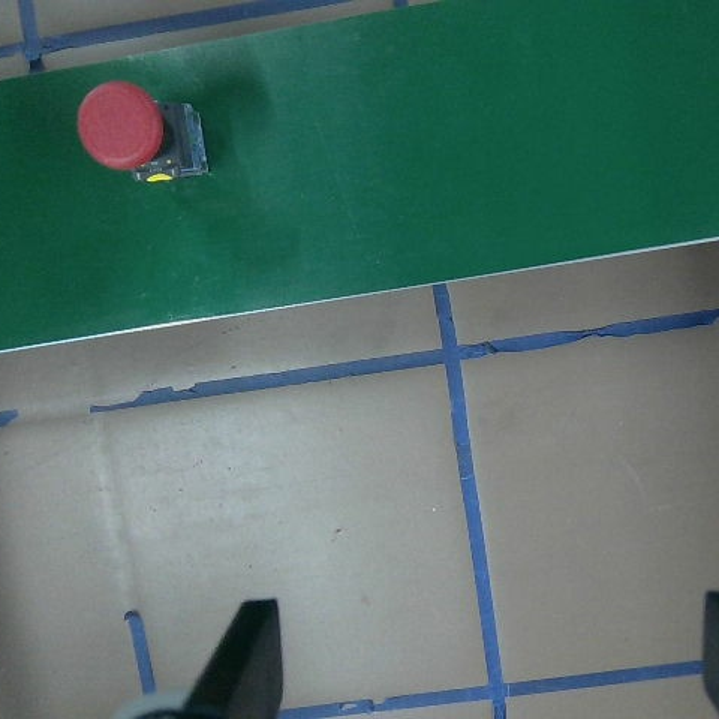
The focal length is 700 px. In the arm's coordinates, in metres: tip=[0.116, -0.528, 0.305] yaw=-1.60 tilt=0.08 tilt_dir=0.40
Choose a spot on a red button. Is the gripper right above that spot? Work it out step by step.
Red button: pixel (119, 119)
Where the gripper would land: (471, 428)
Error right in the picture ≈ -0.170 m
Error up in the picture ≈ 0.172 m
Picture right, in the arm's axes = (cos(yaw), sin(yaw)) = (cos(-1.60), sin(-1.60)) = (-0.029, -1.000)
Picture up, in the arm's axes = (-sin(yaw), cos(yaw)) = (1.000, -0.029)
Move = error right * picture right + error up * picture up = -0.170 * (-0.029, -1.000) + 0.172 * (1.000, -0.029) = (0.177, 0.165) m
New position = tip + move = (0.116, -0.528) + (0.177, 0.165) = (0.293, -0.363) m
Length of the move = sqrt(0.177^2 + 0.165^2) = 0.242 m
Lined up (within 0.02 m)? 0.242 >= 0.02, so no
